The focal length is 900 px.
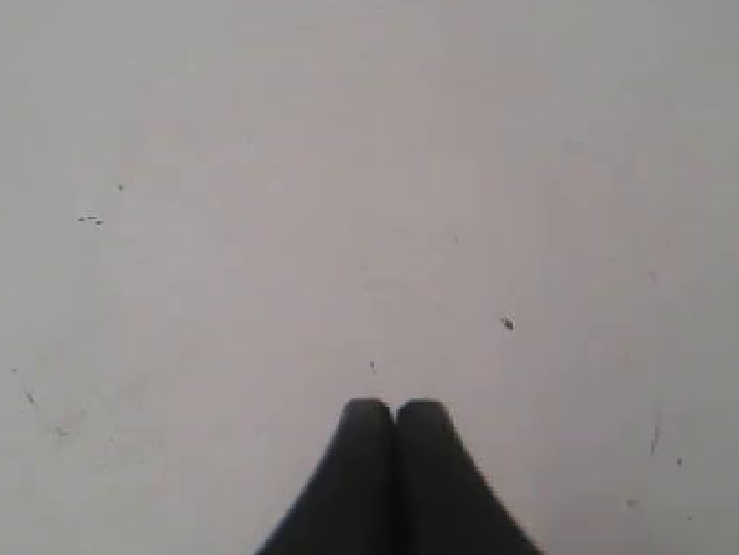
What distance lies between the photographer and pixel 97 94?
370 millimetres

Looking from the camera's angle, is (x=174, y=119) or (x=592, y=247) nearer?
(x=592, y=247)

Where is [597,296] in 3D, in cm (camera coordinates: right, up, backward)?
(7.0, -0.6, -27.5)

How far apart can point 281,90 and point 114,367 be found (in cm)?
13.5

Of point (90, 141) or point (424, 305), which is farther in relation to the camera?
point (90, 141)

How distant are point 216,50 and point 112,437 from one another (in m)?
0.182

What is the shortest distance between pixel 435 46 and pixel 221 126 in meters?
0.093

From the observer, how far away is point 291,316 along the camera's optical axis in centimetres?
28.8

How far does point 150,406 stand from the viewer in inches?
10.76

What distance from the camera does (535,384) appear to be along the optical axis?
25.7 centimetres

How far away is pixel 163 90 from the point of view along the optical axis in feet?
1.205

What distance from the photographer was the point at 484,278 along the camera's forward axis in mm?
286

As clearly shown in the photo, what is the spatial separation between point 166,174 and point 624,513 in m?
0.202

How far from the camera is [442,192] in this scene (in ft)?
1.028

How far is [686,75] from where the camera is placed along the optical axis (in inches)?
13.12

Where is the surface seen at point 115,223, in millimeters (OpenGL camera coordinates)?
(-91, 20, -324)

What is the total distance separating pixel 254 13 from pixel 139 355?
17.7 centimetres

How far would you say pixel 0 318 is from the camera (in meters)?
0.303

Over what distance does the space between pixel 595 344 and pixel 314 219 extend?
10.6cm

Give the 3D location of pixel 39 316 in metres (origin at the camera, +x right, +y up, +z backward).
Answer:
(-0.109, -0.013, -0.301)
